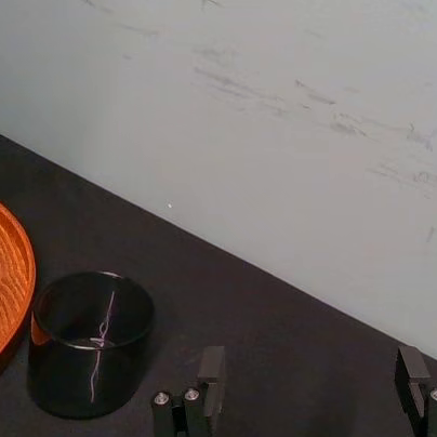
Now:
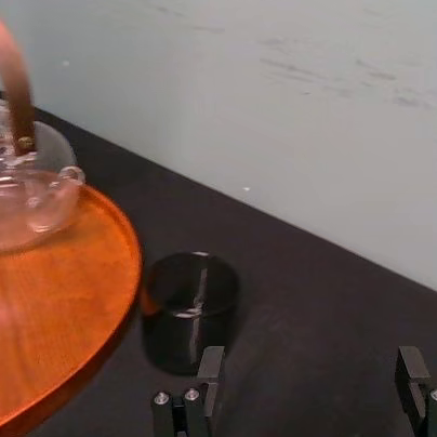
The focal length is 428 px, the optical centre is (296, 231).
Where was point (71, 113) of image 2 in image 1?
out of view
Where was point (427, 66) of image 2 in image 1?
[366, 94]
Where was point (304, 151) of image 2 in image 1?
[234, 170]
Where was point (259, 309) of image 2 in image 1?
[174, 339]
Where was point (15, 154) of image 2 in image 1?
out of view
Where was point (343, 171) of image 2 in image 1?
[274, 194]
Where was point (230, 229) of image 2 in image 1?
[147, 248]
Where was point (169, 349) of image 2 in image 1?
[61, 388]
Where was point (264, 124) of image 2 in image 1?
[193, 138]
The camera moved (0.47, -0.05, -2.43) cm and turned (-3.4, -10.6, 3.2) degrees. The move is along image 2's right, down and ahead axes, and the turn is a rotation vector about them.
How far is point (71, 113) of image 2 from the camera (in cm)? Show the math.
Match in image 1: out of view, so can't triangulate
Depth ≈ 57.8 cm
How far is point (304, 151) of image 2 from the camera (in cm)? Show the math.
Match in image 1: (234, 170)
Lens distortion: small
With the camera's turn undone = (234, 170) rotated by (3.4, 10.6, -3.2) degrees = (309, 146)
Shift in x = 309 - 304 = 5 px, too small to triangulate
Depth ≈ 43.8 cm
